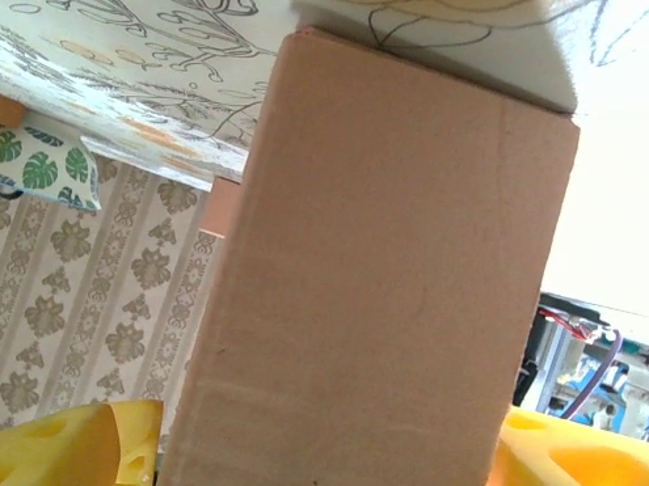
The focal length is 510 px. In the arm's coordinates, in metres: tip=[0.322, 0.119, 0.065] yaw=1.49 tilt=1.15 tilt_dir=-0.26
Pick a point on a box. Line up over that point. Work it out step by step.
Box: at (365, 311)
Spot straight below the gripper: (394, 127)
Error right in the picture ≈ 0.001 m
Error up in the picture ≈ 0.027 m (measured parallel to the ground, though from here the point appears below the landing spot)
Picture right, in the arm's axes = (cos(yaw), sin(yaw)) = (cos(1.49), sin(1.49)) = (0.081, 0.997)
Picture up, in the arm's axes = (-sin(yaw), cos(yaw)) = (-0.997, 0.081)
Move = error right · picture right + error up · picture up = 0.001 · (0.081, 0.997) + 0.027 · (-0.997, 0.081) = (-0.027, 0.003) m
Goal = tip + move = (0.322, 0.119) + (-0.027, 0.003) = (0.295, 0.122) m
Distance to move = √((-0.027)² + 0.003²) = 0.027 m
Already lined up (within 0.02 m)? 0.027 ≥ 0.02, so no
